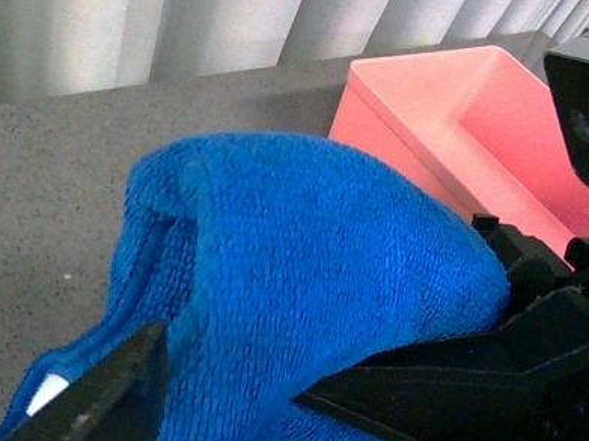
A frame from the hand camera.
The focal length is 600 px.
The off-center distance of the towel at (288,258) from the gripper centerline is 1.7 cm to the left.
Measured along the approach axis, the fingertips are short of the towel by 3.7 cm.
